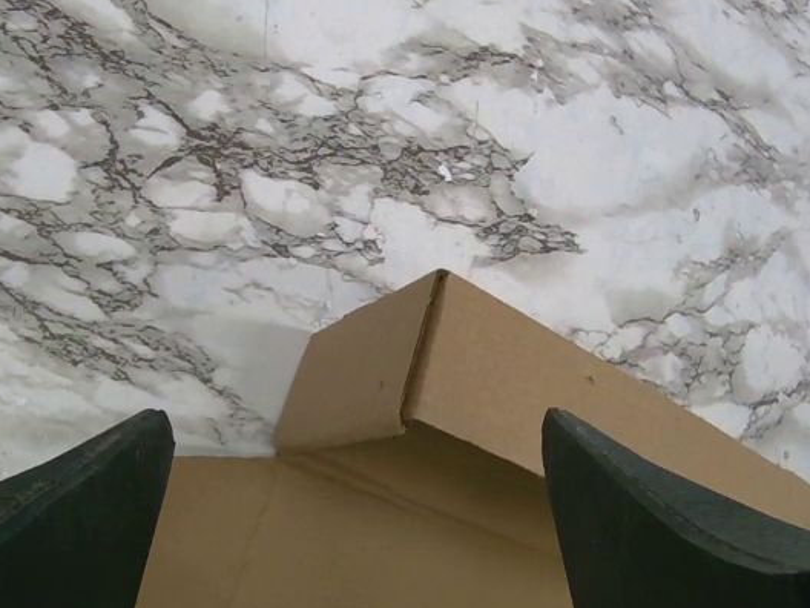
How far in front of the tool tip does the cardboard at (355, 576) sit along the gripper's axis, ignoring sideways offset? 1.9cm more.
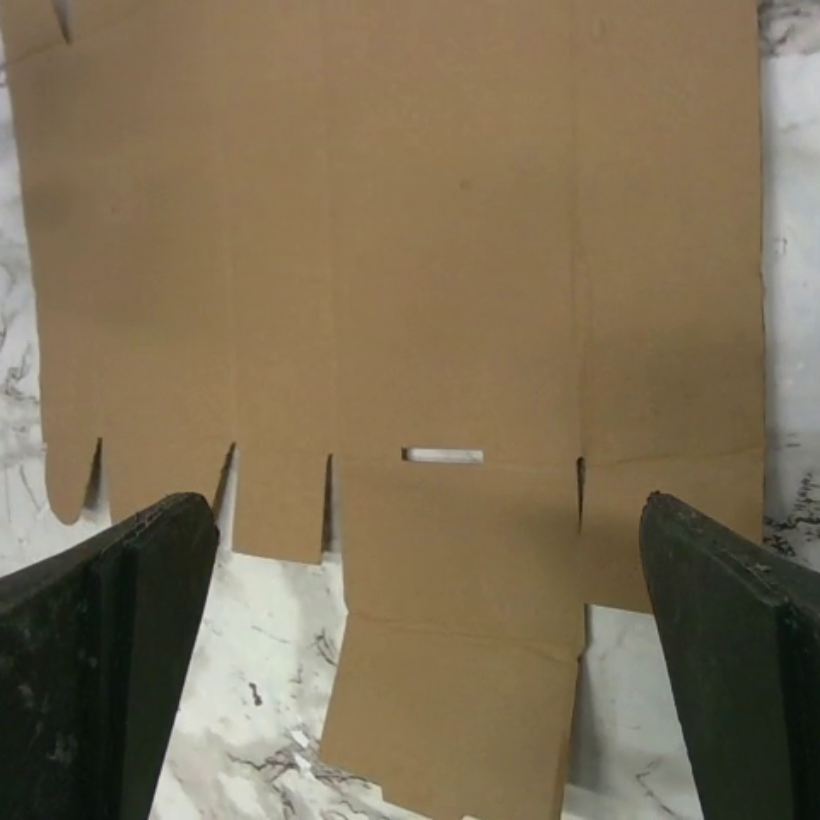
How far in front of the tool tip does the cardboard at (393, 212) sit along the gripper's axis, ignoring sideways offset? 11.8cm more.
